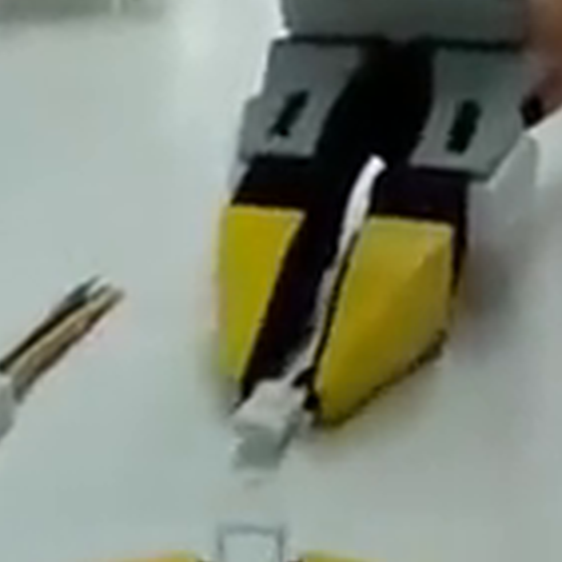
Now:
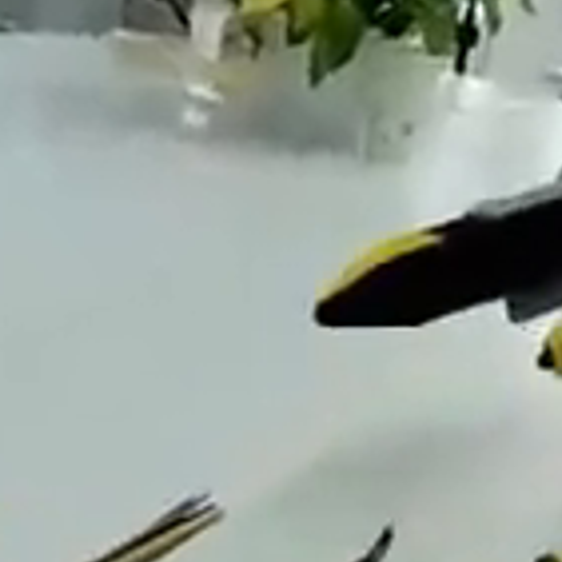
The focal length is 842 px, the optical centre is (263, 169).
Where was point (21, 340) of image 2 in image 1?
out of view
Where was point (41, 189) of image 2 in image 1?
out of view
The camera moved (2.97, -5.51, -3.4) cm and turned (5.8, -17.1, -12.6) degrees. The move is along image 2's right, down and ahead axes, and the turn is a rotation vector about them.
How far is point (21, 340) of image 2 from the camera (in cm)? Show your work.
In image 1: out of view, so can't triangulate
Depth ≈ 34.4 cm
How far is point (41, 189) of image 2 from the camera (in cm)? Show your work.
In image 1: out of view, so can't triangulate
Depth ≈ 55.5 cm
